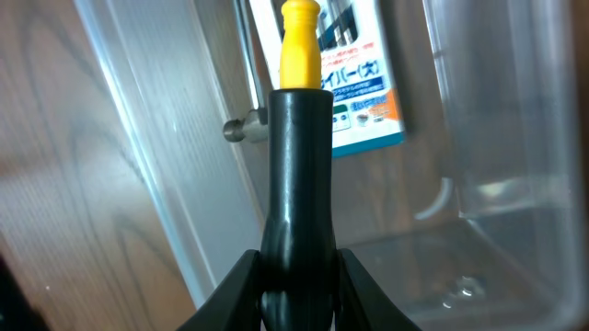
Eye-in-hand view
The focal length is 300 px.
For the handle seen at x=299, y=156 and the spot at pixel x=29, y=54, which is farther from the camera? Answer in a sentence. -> It would be the spot at pixel x=29, y=54.
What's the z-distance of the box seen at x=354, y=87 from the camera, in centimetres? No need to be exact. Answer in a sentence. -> The box seen at x=354, y=87 sits about 19 cm away.
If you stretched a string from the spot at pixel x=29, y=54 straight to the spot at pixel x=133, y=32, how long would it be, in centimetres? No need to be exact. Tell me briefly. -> Straight line: 10 cm.
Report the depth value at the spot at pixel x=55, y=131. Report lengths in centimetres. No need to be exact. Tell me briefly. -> 27 cm or so.
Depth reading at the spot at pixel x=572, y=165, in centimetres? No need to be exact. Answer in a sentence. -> I'd say 21 cm.
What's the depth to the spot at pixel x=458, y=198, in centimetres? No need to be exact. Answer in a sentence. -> I'd estimate 23 cm.
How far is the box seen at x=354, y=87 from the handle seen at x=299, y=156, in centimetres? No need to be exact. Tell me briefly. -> 13 cm
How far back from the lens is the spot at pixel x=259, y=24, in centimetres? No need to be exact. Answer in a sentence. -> The depth is 20 cm.
